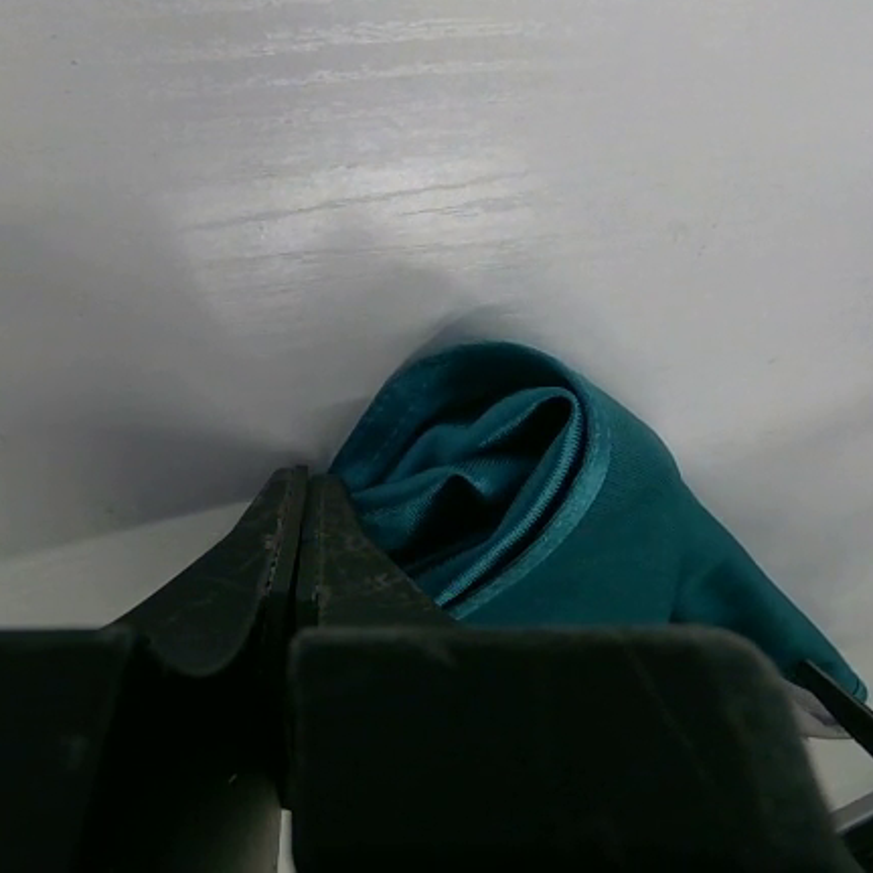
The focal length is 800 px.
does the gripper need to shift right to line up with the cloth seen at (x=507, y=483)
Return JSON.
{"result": true}
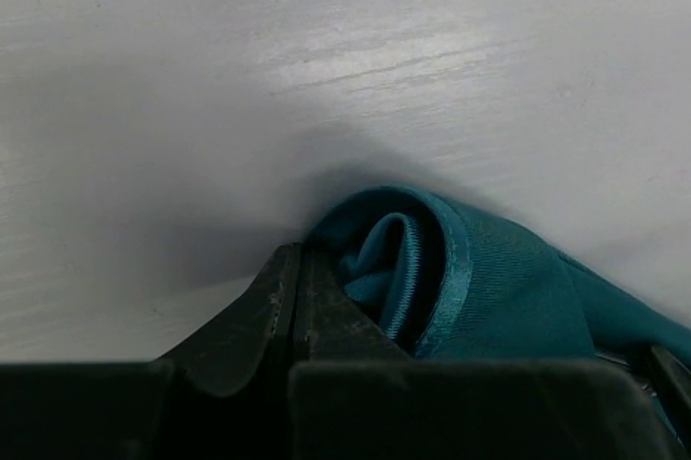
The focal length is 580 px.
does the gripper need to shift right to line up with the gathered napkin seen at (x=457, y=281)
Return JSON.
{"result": true}
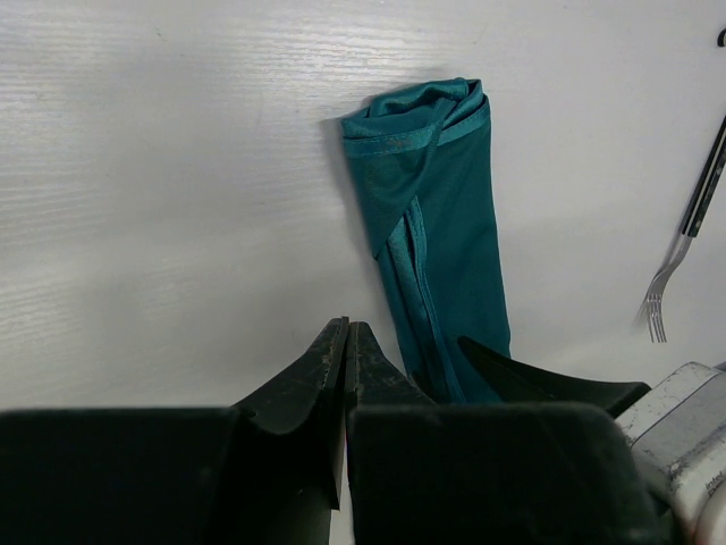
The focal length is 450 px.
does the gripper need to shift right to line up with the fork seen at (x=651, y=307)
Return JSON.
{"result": true}
